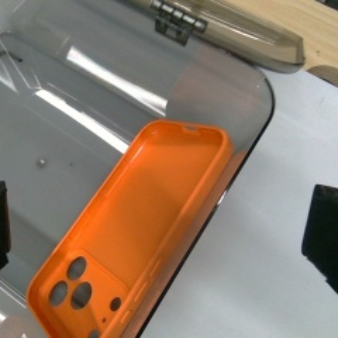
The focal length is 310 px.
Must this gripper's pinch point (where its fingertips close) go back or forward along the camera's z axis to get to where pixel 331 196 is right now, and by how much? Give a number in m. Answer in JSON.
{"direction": "back", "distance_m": 0.027}

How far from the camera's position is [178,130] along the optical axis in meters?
0.220

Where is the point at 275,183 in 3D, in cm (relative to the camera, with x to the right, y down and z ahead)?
(7.8, 1.1, 24.1)

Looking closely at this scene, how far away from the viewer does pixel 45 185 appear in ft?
0.717

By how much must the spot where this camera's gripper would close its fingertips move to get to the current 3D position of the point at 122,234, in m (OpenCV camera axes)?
(-0.026, 0.039, 0.099)

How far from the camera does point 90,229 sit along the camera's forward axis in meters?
0.212

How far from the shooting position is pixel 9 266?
0.200 m

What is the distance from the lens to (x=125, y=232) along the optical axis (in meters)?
0.212

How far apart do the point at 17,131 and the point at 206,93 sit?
0.155 m

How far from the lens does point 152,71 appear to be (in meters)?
0.256

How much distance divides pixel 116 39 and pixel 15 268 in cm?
20.1

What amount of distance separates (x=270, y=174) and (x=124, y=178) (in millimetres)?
110

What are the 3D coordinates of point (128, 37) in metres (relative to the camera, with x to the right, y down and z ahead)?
(-0.035, -0.115, 0.264)

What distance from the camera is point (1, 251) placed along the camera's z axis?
3.00 inches

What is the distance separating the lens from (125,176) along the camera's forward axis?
0.224m

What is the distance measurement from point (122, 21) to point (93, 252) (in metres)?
0.198

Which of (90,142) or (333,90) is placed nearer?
(90,142)

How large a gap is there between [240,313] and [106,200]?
11.8 cm

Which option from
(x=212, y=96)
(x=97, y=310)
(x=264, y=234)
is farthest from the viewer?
(x=212, y=96)

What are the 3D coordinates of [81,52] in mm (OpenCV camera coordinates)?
(-75, -100, 254)

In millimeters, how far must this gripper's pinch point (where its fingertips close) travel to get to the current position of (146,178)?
109

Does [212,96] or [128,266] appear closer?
[128,266]

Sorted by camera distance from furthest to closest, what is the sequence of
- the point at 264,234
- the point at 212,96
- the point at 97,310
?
the point at 212,96, the point at 264,234, the point at 97,310

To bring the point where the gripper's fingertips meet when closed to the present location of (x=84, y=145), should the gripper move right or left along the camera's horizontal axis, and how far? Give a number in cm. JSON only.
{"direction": "left", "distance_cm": 5.9}

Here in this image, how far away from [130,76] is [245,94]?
0.095 metres

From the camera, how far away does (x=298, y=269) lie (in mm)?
225

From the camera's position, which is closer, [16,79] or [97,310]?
[97,310]
